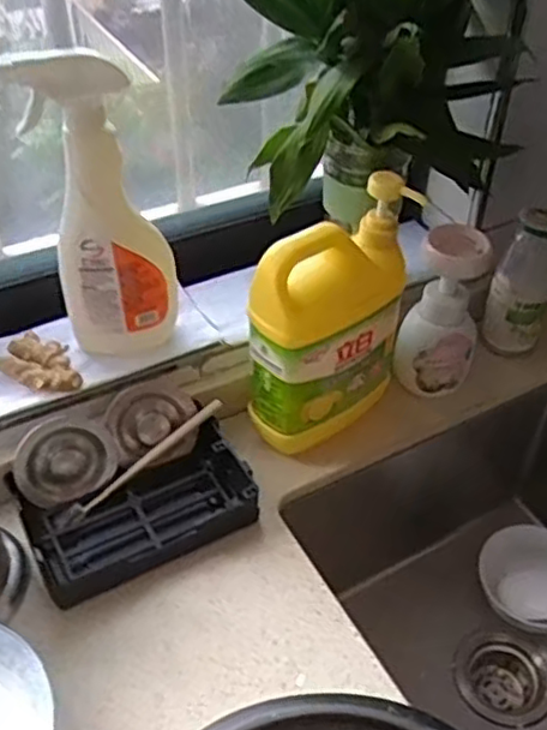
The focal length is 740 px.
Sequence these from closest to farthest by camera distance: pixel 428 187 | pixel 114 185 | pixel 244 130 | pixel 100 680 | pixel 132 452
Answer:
pixel 100 680 → pixel 114 185 → pixel 132 452 → pixel 428 187 → pixel 244 130

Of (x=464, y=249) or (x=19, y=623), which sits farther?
(x=464, y=249)

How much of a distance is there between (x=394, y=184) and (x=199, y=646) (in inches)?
15.63

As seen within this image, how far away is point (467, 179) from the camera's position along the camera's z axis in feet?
2.291

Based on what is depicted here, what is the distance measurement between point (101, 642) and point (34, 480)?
151mm

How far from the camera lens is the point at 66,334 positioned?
0.706 m

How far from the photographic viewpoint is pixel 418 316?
729mm

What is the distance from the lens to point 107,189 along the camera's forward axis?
0.603 meters

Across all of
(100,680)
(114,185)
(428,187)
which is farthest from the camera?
(428,187)

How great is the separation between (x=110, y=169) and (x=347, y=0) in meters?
0.222

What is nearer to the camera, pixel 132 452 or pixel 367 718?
pixel 367 718

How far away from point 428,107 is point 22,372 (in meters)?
0.425

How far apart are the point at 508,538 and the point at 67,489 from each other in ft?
1.607

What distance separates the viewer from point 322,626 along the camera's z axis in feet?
1.927

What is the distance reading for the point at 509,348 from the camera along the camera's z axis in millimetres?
812

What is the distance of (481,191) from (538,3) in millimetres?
171

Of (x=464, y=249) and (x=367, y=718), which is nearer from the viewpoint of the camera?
(x=367, y=718)

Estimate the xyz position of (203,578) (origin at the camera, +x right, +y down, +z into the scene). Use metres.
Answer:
(-0.058, 0.178, 0.622)

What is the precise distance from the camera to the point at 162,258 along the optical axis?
670mm

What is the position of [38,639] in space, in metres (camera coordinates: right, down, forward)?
(-0.175, 0.206, 0.564)

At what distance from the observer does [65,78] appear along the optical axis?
21.42 inches

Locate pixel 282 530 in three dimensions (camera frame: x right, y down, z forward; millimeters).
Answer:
(8, 146, 653)

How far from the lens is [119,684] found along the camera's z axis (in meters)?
0.550
